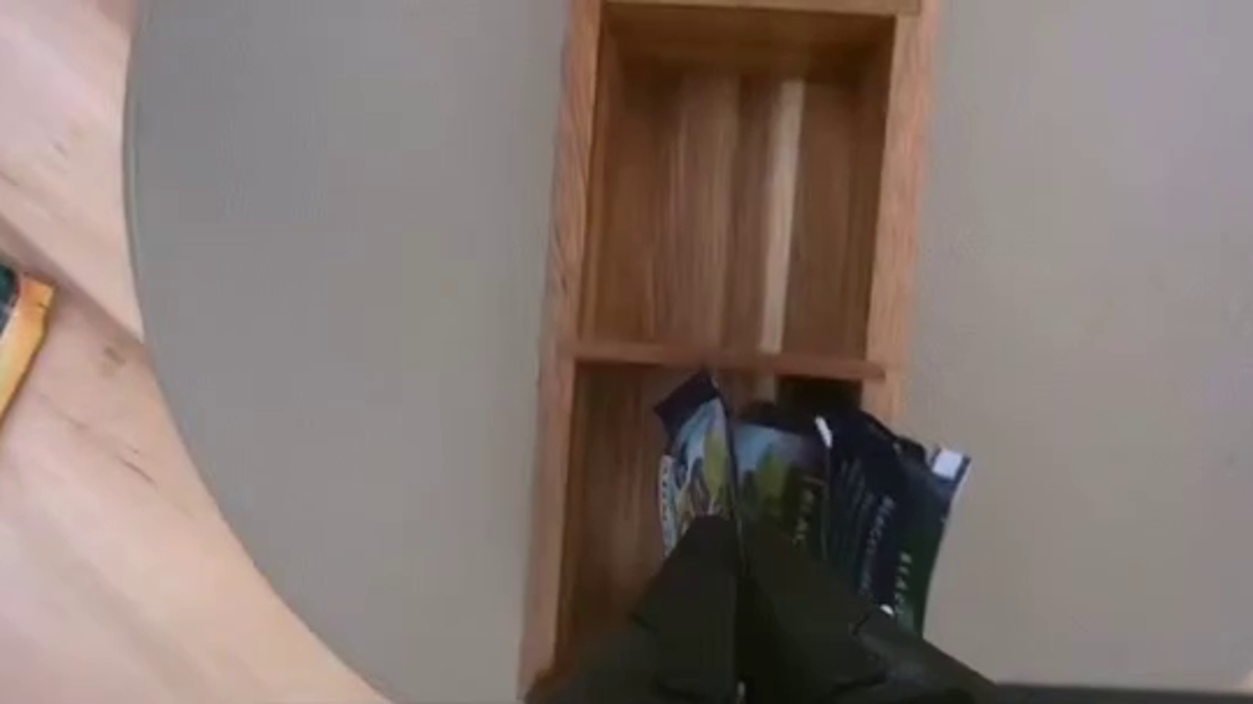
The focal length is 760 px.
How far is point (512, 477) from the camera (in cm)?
21.9
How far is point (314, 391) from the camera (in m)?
0.221
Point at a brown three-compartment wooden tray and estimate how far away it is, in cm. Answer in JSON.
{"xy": [742, 117], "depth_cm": 19.9}
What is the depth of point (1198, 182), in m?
0.201
